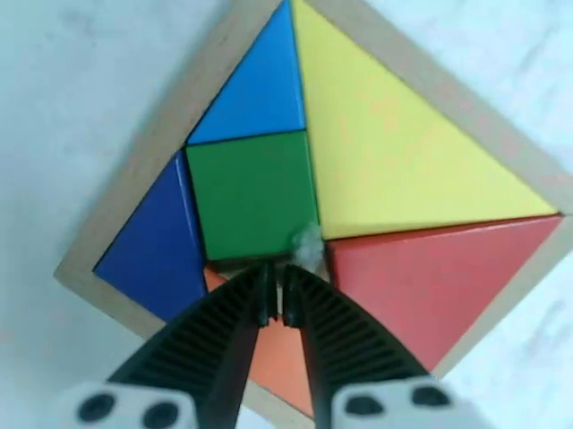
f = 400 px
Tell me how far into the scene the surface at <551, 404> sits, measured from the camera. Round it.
14 centimeters

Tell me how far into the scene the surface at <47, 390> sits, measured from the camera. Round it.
15 centimeters

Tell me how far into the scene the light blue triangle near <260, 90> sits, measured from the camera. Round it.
11 centimeters

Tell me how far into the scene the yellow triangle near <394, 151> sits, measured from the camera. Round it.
11 centimeters

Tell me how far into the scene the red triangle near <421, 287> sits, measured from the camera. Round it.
13 centimeters

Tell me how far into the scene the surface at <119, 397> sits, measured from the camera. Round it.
7 centimeters

